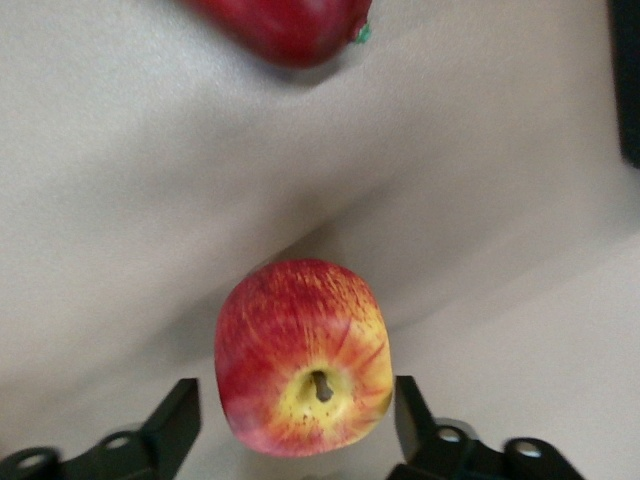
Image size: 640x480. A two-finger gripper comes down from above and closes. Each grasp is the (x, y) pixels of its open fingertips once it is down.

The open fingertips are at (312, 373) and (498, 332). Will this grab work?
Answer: No

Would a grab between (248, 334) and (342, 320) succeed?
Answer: No

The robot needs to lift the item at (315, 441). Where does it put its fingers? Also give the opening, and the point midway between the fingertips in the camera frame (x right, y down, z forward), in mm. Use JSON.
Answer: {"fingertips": [[191, 368], [398, 317]], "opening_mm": 86, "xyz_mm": [-10, 40, 157]}

